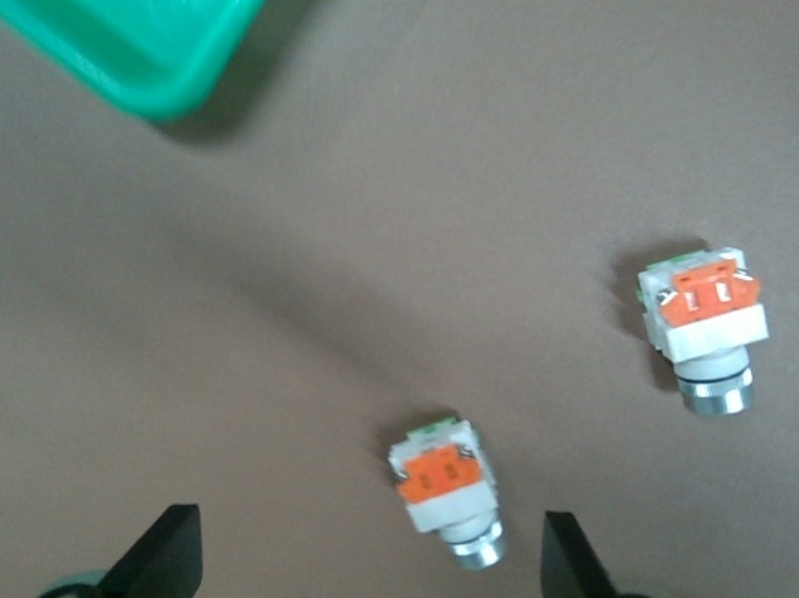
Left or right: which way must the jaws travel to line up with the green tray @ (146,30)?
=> left
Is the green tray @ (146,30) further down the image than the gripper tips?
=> no
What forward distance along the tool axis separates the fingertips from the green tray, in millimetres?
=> 84
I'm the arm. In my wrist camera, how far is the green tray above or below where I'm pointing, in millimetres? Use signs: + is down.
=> -175
